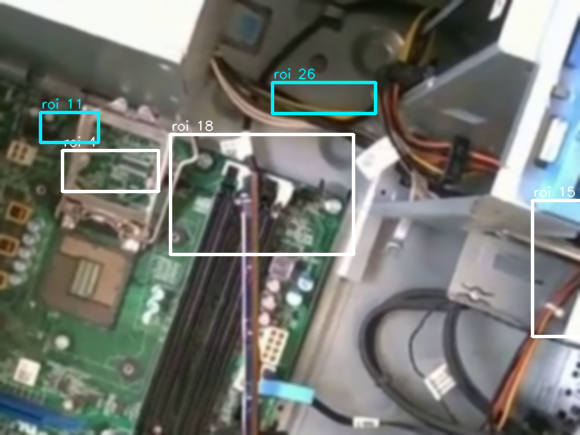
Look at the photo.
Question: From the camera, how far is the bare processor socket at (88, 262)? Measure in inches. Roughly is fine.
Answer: Close to 13 inches.

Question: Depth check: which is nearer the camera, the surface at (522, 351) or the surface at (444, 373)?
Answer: The surface at (522, 351) is closer to the camera.

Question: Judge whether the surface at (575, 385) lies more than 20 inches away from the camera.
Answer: Nope

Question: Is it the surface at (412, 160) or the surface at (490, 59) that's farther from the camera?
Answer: Looks like the surface at (412, 160).

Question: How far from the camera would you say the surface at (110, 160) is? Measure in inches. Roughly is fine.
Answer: Looks like 14 inches.

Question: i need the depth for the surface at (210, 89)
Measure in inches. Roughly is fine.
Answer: That's 14 inches.

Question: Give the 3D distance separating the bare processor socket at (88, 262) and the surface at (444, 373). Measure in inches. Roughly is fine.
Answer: I'd say 8 inches.

